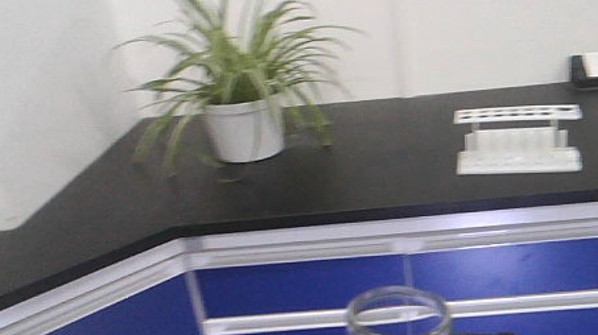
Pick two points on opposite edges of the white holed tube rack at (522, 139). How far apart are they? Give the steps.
Actual span: about 19.5 cm
Edges: (465, 141), (568, 138)
Span in the image = sqrt((568 - 465)^2 + (141 - 138)^2) = 103 px
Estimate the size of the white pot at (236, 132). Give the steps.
Actual span: about 14.4 cm
Edges: (210, 135), (281, 128)
Span in the image = sqrt((281 - 210)^2 + (135 - 128)^2) = 71 px
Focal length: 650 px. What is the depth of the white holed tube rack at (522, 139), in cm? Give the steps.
Depth = focal length * actual span / span in the image = 650 * 19.5 / 103 = 123.1 cm
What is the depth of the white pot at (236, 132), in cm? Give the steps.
Depth = focal length * actual span / span in the image = 650 * 14.4 / 71 = 131.8 cm
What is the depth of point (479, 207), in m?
1.095
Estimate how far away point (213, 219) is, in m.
1.107
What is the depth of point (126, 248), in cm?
105.2
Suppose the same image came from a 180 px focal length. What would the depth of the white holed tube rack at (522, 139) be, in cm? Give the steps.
Depth = focal length * actual span / span in the image = 180 * 19.5 / 103 = 34.1 cm
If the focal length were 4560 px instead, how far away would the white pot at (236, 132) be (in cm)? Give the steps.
Depth = focal length * actual span / span in the image = 4560 * 14.4 / 71 = 924.8 cm
